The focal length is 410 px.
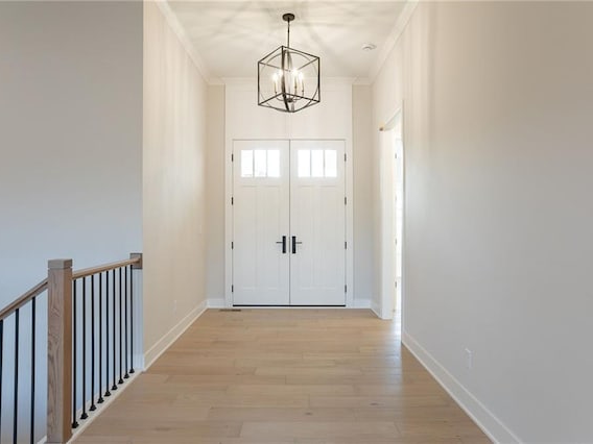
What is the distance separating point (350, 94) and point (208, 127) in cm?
201

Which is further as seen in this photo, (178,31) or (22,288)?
(178,31)

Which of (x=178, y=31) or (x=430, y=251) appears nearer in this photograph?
(x=430, y=251)

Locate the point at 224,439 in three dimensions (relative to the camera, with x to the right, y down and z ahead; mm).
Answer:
(-385, 1172, 2218)

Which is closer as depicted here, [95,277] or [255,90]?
[95,277]

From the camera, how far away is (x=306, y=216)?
5724 millimetres

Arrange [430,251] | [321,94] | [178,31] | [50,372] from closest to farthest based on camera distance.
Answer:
1. [50,372]
2. [430,251]
3. [178,31]
4. [321,94]

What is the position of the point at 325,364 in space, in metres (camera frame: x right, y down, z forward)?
(0.24, 1.17, 3.40)

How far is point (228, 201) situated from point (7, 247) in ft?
9.19

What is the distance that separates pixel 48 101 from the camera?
3.32m

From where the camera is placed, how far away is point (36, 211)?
332 cm

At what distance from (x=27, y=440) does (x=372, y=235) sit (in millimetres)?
4263

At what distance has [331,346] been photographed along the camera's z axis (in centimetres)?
390

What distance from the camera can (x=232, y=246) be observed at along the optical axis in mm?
5716

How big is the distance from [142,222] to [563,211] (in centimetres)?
278

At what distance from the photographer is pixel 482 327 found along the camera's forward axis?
2350 millimetres

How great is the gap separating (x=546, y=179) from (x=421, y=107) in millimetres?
1868

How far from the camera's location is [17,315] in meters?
2.22

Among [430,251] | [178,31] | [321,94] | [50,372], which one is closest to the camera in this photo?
[50,372]

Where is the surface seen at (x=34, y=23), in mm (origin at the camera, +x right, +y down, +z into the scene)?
(-2132, -1621, 3347)

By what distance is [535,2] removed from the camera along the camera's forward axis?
6.05 feet

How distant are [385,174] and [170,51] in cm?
274

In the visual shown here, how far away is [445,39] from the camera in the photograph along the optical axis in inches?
115
